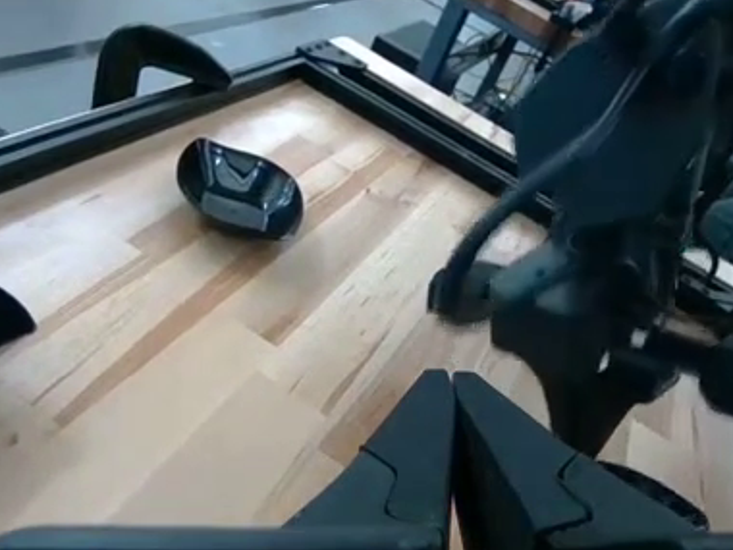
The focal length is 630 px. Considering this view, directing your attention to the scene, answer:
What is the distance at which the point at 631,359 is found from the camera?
27.7 centimetres

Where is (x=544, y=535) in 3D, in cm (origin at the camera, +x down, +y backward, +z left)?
(2.5, -5.8, -1.7)

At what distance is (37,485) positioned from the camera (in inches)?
10.14

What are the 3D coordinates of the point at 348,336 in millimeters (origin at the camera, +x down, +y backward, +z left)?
(39, -392, 11)

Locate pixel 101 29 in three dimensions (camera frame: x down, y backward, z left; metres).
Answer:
(-0.934, -2.468, 1.008)

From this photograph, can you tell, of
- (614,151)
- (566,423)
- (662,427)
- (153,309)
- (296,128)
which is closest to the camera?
(614,151)

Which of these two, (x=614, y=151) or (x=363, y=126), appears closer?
(x=614, y=151)

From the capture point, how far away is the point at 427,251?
50.0 centimetres

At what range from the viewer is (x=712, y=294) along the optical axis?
1.908 feet

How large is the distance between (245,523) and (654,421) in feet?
1.023

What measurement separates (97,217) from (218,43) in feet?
8.403

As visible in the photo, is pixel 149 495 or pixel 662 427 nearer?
pixel 149 495

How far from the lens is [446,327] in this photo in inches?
17.07

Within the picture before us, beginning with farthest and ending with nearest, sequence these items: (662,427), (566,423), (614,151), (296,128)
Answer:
(296,128)
(662,427)
(566,423)
(614,151)

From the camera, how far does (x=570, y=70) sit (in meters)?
0.212

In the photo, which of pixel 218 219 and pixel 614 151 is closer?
pixel 614 151

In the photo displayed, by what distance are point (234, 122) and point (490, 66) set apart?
2.094 meters

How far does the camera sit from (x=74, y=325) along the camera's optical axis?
0.324m

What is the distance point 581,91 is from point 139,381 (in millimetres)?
240

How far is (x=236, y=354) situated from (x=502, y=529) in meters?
0.290

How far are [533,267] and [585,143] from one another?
0.067 m

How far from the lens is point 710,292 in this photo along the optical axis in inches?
23.02

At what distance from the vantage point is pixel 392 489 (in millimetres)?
64
